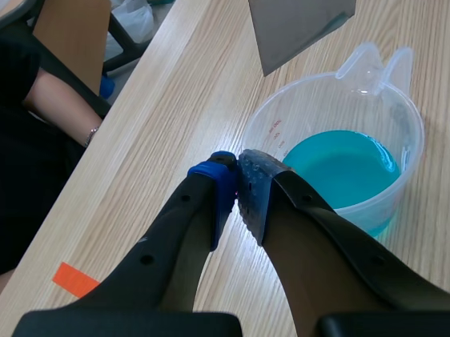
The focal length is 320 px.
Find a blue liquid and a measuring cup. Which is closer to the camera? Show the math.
Blue liquid: at (346, 164), depth ~ 23.1 cm
Measuring cup: at (363, 98), depth ~ 19.4 cm
Comparison: 19.4 < 23.1
Closer: measuring cup
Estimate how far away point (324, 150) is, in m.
0.24
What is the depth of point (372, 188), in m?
0.21
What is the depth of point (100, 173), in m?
0.37
